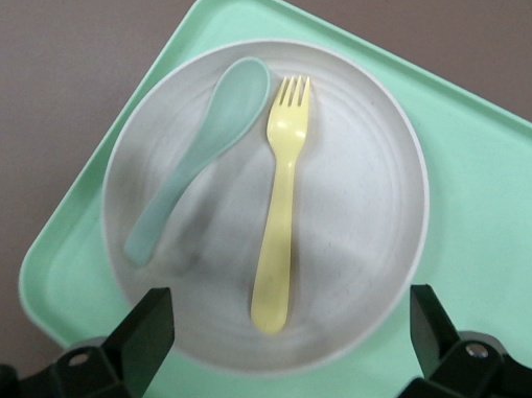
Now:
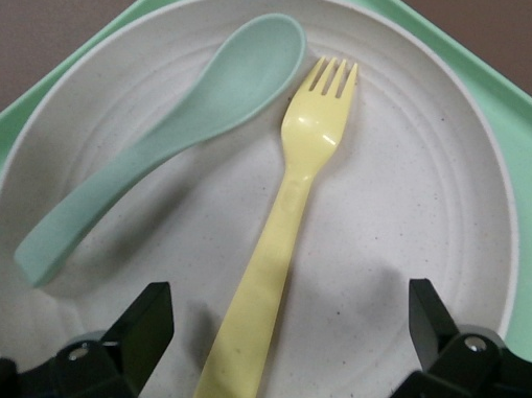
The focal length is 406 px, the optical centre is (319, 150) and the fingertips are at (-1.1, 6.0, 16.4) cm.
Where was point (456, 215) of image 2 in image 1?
[393, 165]
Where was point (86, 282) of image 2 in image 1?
[168, 260]
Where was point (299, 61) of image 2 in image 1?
[268, 87]
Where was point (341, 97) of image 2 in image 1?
[301, 104]
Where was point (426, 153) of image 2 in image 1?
[367, 128]
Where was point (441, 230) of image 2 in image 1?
[386, 177]
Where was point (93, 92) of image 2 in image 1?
[140, 139]
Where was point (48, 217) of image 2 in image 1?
[137, 223]
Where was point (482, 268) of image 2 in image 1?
[412, 197]
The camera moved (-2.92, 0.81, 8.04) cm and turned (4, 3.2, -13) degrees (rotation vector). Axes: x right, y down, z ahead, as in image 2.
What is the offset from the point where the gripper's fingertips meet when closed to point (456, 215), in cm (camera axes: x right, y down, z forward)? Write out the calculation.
Same point in image 1: (393, 165)
Lens distortion: small
Corrected for the turn = (393, 165) rotated by (-4, -3.2, 13) degrees = (362, 207)
Parallax in x = 362 - 456 = -94 px
Pixels from centre = 362 - 319 = 43 px
Depth = (focal length * move right - pixels from centre * move ahead) / parallax = (406 * (-2.92) - 43 * 8.04) / (-94) = (-1185.52 - 345.72) / (-94) = -1531.24 / (-94) = 16.3 cm
Right of the camera = (x - centre x) * depth / focal length = (456 - 319) * 16.3 / 406 = 5.5 cm
Down from the camera = (y - centre y) * depth / focal length = (215 - 150) * 16.3 / 406 = 2.6 cm
Offset = (right, down, depth) - fingertips = (5.5, 2.6, 16.3) - (-1.1, 6.0, 16.4) = (6.6, -3.4, -0.1) cm
Between the fingers? no
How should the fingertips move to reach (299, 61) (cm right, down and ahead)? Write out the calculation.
Same point in image 1: (268, 87)
Lens distortion: small
Corrected for the turn = (268, 87) rotated by (-4, -3.2, 13) degrees = (258, 103)
Parallax in y = 103 - 61 = 42 px
Pixels from centre = 103 - 150 = -47 px
Depth = (focal length * move down - pixels from centre * move ahead) / parallax = (406 * 0.81 - (-47) * 8.04) / 42 = (328.86 - (-377.88)) / 42 = 706.74 / 42 = 16.8 cm
Right of the camera = (x - centre x) * depth / focal length = (299 - 319) * 16.8 / 406 = -0.8 cm
Down from the camera = (y - centre y) * depth / focal length = (61 - 150) * 16.8 / 406 = -3.7 cm
Offset = (right, down, depth) - fingertips = (-0.8, -3.7, 16.8) - (-1.1, 6.0, 16.4) = (0.3, -9.7, 0.4) cm
Between the fingers? no
